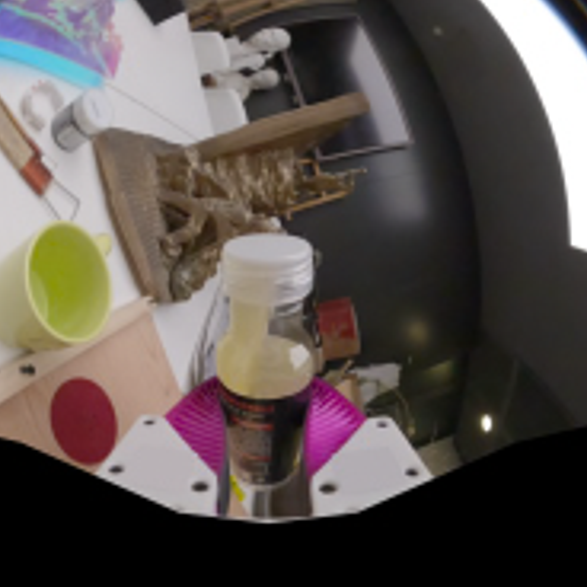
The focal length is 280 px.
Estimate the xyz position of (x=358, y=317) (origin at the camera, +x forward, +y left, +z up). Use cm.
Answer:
(259.3, -62.1, -23.2)

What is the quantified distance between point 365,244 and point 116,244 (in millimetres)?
2283

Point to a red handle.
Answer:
(36, 177)

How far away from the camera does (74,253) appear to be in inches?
6.01

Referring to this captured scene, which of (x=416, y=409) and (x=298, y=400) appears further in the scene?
(x=416, y=409)

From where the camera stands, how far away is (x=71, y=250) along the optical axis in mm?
150

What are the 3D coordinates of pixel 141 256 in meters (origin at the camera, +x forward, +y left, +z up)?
(0.309, 0.188, 0.043)

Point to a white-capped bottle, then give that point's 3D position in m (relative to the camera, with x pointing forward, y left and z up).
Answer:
[263, 330], at (0.106, 0.011, -0.014)

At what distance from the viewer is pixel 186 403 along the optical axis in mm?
109

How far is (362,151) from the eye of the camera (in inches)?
81.13

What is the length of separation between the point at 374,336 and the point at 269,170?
2435 mm

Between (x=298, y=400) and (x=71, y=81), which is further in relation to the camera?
(x=71, y=81)

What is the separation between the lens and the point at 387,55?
70.62 inches

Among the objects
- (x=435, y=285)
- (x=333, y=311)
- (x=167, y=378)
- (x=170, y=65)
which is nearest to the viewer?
(x=167, y=378)

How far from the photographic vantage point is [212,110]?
1111 millimetres

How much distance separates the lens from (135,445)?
74 mm

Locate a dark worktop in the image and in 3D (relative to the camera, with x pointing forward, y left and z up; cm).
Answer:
[454, 202], at (225.5, -157.8, 82.9)

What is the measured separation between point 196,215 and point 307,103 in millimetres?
2148

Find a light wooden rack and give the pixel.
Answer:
(215, 196)

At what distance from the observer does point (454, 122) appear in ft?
6.459

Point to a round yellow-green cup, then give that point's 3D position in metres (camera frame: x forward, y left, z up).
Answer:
[55, 285], at (0.162, 0.189, 0.001)

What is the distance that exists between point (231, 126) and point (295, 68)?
1.335 m
